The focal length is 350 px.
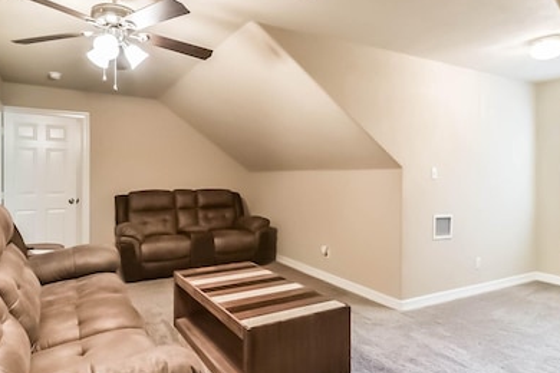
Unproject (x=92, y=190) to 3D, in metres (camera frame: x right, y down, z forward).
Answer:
(-2.54, 0.05, 4.37)

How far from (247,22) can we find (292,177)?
249 centimetres

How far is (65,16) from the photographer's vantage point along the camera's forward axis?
86.1 inches

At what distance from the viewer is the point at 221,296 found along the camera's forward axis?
85.4 inches

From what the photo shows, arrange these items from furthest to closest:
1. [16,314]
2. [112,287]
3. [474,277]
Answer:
[474,277], [112,287], [16,314]

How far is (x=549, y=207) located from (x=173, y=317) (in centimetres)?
428

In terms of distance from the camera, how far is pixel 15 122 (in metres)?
3.81

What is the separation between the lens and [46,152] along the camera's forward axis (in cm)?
406

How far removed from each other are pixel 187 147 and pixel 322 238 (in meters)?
2.43

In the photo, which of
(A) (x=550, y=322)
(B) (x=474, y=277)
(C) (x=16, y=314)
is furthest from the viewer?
(B) (x=474, y=277)

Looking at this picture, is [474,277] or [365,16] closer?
[365,16]

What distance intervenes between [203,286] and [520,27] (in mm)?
2859

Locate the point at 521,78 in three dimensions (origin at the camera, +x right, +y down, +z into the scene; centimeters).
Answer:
(257, -119, 409)

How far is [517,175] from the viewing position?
426 centimetres

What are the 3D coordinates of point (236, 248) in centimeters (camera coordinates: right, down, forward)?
(-61, 80, 449)

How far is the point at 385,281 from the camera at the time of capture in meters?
3.46

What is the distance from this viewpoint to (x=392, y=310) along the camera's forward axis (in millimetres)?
3331

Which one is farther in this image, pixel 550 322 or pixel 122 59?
pixel 550 322

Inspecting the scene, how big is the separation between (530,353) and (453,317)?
0.61 meters

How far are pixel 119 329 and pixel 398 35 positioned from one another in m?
2.74

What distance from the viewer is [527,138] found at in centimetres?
433

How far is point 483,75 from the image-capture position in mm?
3833

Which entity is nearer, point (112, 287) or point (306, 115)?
point (112, 287)
